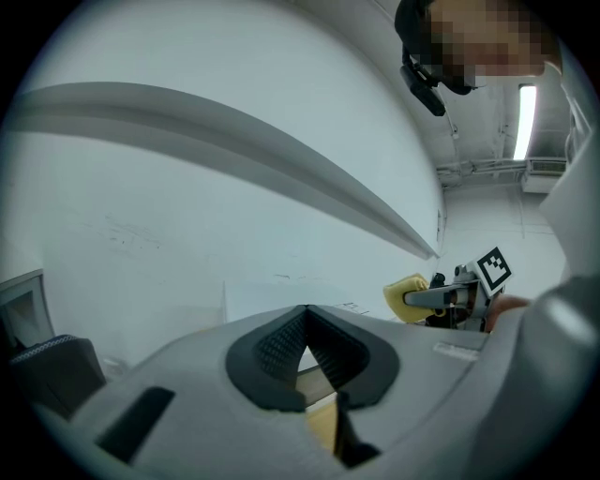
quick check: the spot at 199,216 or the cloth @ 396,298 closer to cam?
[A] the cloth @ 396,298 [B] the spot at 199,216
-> A
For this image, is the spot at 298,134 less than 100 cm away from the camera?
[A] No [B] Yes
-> B
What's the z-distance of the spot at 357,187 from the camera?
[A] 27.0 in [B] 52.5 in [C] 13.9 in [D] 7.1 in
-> A
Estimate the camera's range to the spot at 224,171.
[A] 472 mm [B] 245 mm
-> A
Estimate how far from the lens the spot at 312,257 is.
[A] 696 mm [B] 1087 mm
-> A
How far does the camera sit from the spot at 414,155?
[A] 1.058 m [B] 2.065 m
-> A
